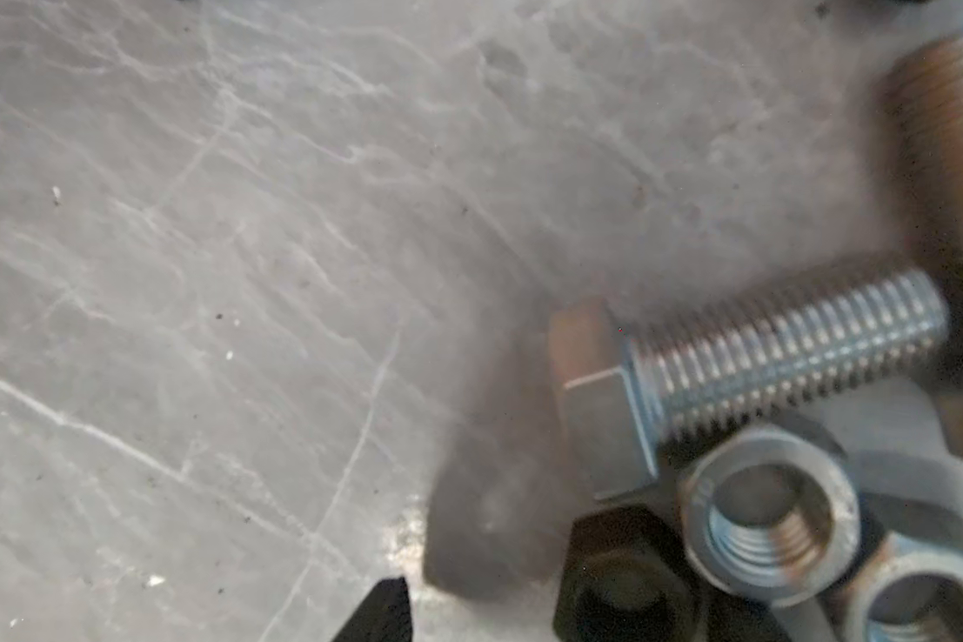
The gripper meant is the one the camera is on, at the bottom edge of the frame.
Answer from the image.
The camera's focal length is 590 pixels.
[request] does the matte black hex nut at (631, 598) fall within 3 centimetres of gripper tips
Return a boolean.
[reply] True
